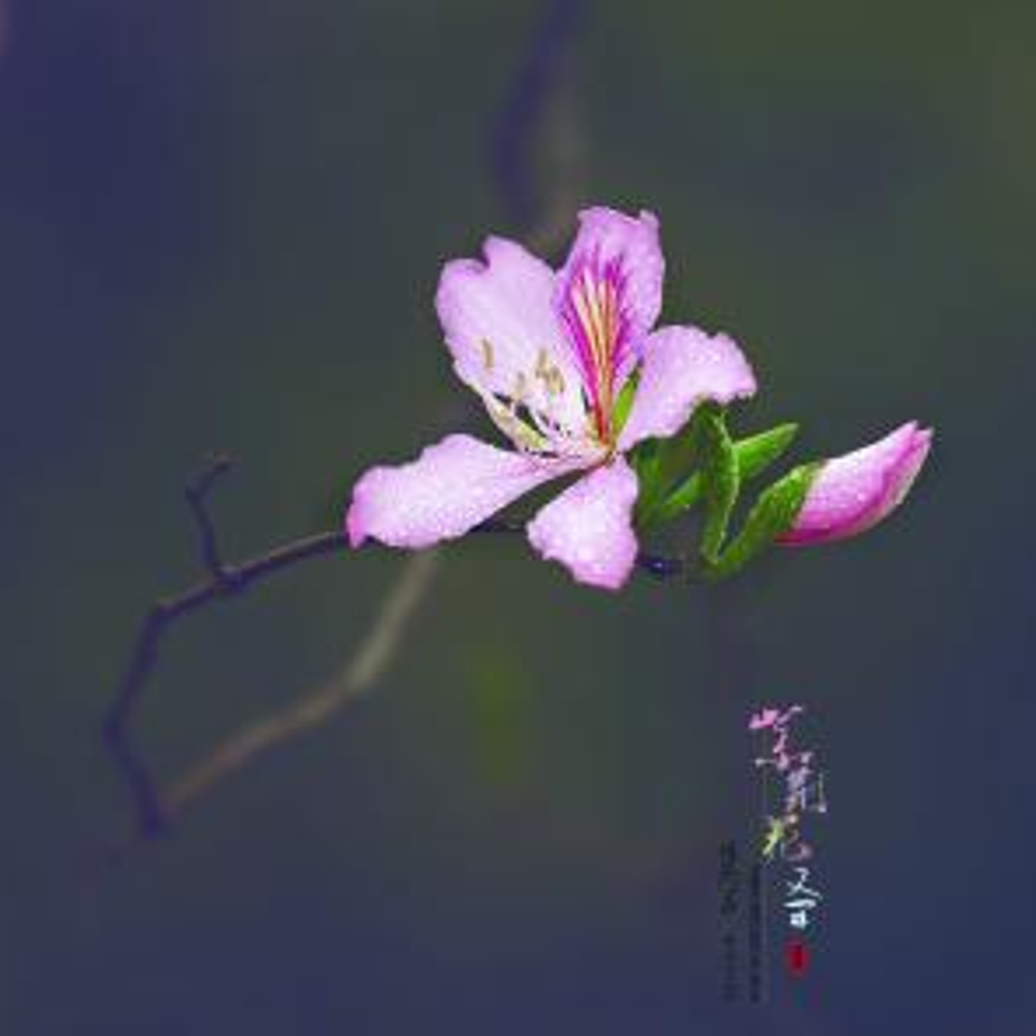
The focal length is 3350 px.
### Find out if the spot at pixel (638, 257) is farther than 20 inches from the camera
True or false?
True

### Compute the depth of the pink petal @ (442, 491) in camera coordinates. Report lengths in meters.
0.706 meters

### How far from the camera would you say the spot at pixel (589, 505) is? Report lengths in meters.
0.692 meters

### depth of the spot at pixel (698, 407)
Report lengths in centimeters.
68.8 centimeters

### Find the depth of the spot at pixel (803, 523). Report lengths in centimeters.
70.4 centimeters

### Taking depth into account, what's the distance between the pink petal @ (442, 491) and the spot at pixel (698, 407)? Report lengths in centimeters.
6.0 centimeters

